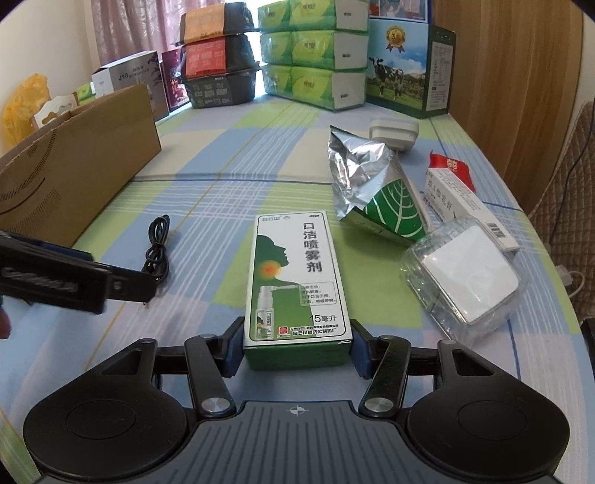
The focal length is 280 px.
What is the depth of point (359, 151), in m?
0.272
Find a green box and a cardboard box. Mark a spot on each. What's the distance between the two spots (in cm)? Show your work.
Green box: pixel (296, 325), depth ≈ 12.7 cm
Cardboard box: pixel (65, 172), depth ≈ 22.2 cm
Gap in the image plane ≈ 29.0 cm
Depth gap = 22.2 - 12.7 = 9.5 cm
Straight-line distance = √(gap in the image plane² + depth gap²) = √(29.0² + 9.5²) = 30.5 cm
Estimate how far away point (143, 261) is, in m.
0.228
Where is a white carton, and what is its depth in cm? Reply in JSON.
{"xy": [449, 197], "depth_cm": 22.1}
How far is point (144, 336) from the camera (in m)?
0.173
